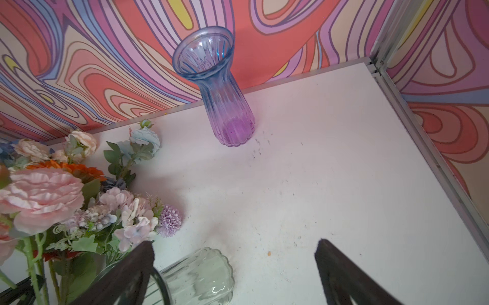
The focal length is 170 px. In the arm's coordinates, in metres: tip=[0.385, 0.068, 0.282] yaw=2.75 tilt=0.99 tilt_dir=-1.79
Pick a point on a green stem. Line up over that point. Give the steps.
Green stem: at (31, 272)
Where the gripper would land: (268, 250)
Offset right in the image ≈ -0.313 m
Offset up in the image ≈ -0.023 m
Image right, in the arm's axes = (cos(yaw), sin(yaw)) = (cos(2.75), sin(2.75)) = (-0.924, 0.382)
Image up, in the arm's axes = (-sin(yaw), cos(yaw)) = (-0.382, -0.924)
Move = offset right × image right + offset up × image up = -0.313 × (-0.924, 0.382) + (-0.023) × (-0.382, -0.924) = (0.298, -0.098) m
New position = tip + move = (0.385, 0.068) + (0.298, -0.098) = (0.683, -0.030) m
Length of the move = √(0.298² + (-0.098)²) = 0.314 m
Already lined up (within 0.02 m)? 0.314 ≥ 0.02, so no
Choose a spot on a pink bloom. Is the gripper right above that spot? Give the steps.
Pink bloom: at (43, 193)
Where the gripper would land: (268, 250)
Offset right in the image ≈ -0.259 m
Offset up in the image ≈ 0.062 m
Image right, in the arm's axes = (cos(yaw), sin(yaw)) = (cos(2.75), sin(2.75)) = (-0.924, 0.382)
Image up, in the arm's axes = (-sin(yaw), cos(yaw)) = (-0.382, -0.924)
Move = offset right × image right + offset up × image up = -0.259 × (-0.924, 0.382) + 0.062 × (-0.382, -0.924) = (0.216, -0.156) m
New position = tip + move = (0.385, 0.068) + (0.216, -0.156) = (0.601, -0.088) m
Length of the move = √(0.216² + (-0.156)²) = 0.266 m
Lined up (within 0.02 m)? 0.266 ≥ 0.02, so no
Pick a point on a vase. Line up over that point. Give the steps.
Vase: at (202, 55)
Where the gripper would land: (268, 250)
Offset right in the image ≈ -0.067 m
Offset up in the image ≈ 0.271 m
Image right, in the arm's axes = (cos(yaw), sin(yaw)) = (cos(2.75), sin(2.75)) = (-0.924, 0.382)
Image up, in the arm's axes = (-sin(yaw), cos(yaw)) = (-0.382, -0.924)
Move = offset right × image right + offset up × image up = -0.067 × (-0.924, 0.382) + 0.271 × (-0.382, -0.924) = (-0.042, -0.276) m
New position = tip + move = (0.385, 0.068) + (-0.042, -0.276) = (0.343, -0.208) m
Length of the move = √((-0.042)² + (-0.276)²) = 0.279 m
Already lined up (within 0.02 m)? 0.279 ≥ 0.02, so no
